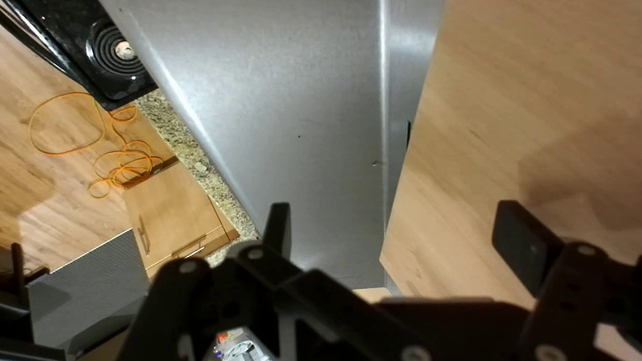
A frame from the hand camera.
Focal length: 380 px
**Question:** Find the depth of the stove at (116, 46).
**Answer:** Approximately 104.2 cm.

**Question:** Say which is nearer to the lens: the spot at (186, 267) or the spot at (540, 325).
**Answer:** The spot at (540, 325).

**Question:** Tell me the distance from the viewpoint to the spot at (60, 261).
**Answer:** Approximately 307.7 cm.

